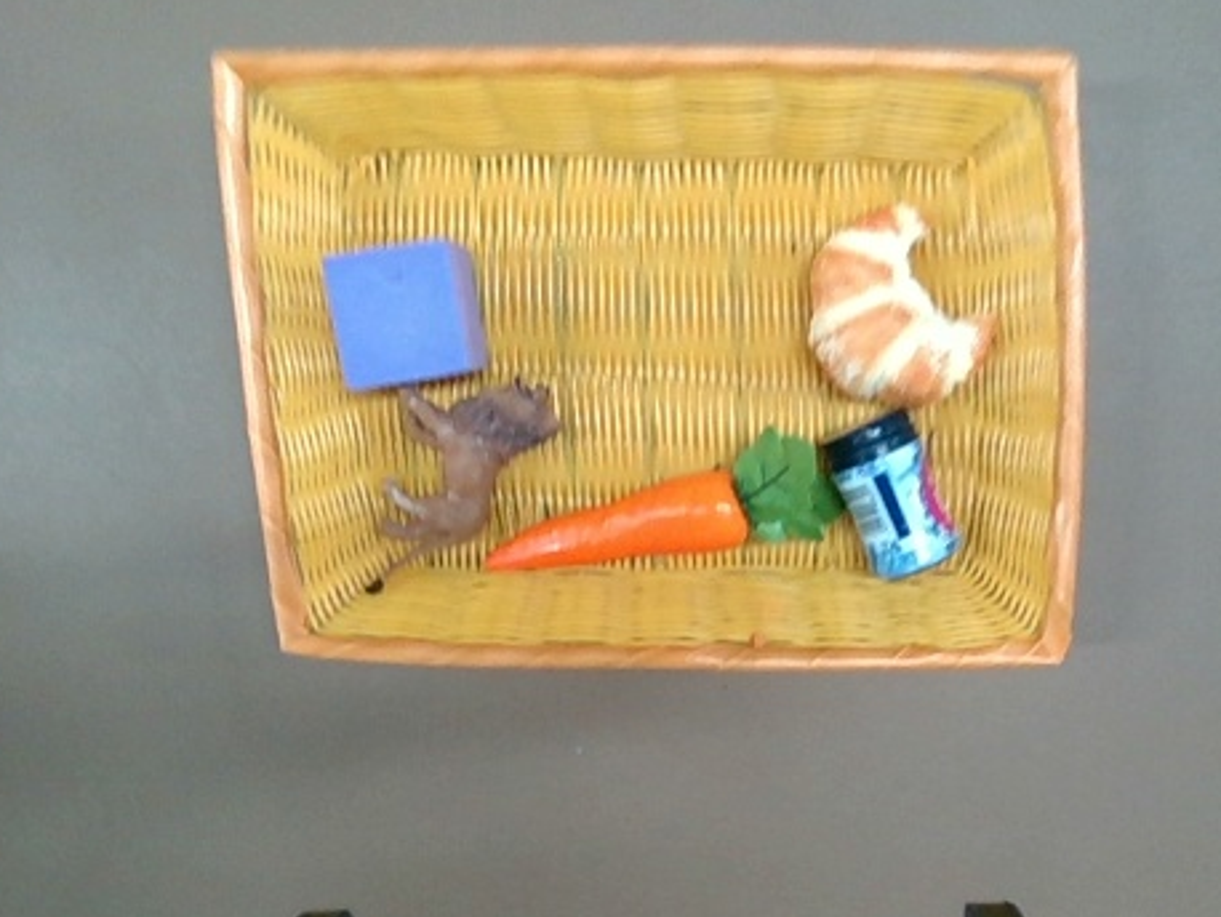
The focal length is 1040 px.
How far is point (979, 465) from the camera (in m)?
0.541
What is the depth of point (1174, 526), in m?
0.550
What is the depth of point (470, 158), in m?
0.521
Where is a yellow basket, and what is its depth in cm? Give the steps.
Position in the image: (641, 195)
Opposite edges: (243, 358), (1083, 358)
Size in pixels = 1083 - 243 = 840 px
Physical size ≈ 39.3 cm
Depth = focal length × physical size / size in pixels = 1040 × 39.3 / 840 = 48.7 cm
